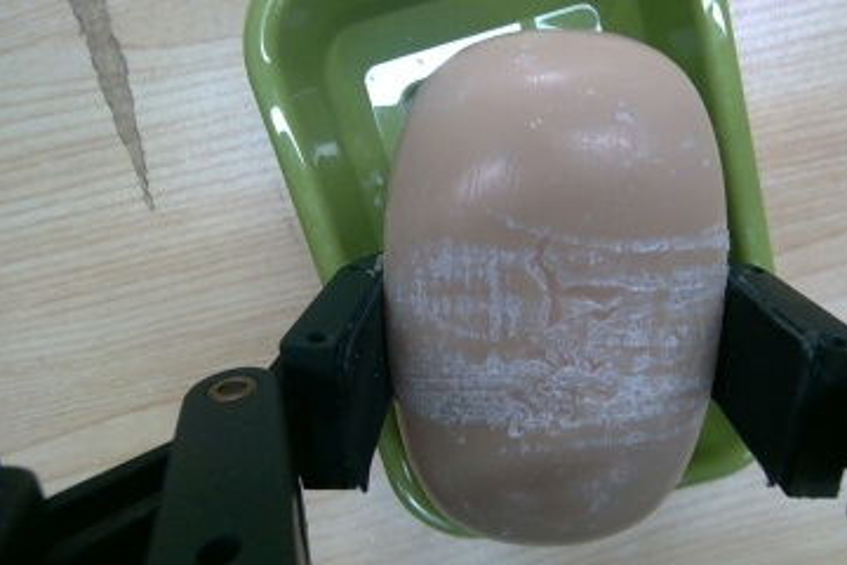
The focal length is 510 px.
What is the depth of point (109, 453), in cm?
15.3
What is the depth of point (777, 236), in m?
0.143
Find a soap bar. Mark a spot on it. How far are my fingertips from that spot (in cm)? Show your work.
Where the fingertips would meet: at (542, 291), depth ~ 11.2 cm
Soap bar: at (556, 234), depth ~ 6.4 cm
Ahead = object depth - fingertip depth = 6.4 - 11.2 = -4.8 cm
Right of the fingertips ~ -0.2 cm
Down from the fingertips ~ -0.8 cm
Distance = sqrt(ahead**2 + right**2 + down**2) = sqrt((-4.8)**2 + (-0.2)**2 + (-0.8)**2) = 4.9 cm
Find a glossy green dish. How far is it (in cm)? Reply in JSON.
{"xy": [342, 55], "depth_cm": 12.3}
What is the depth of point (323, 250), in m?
0.105
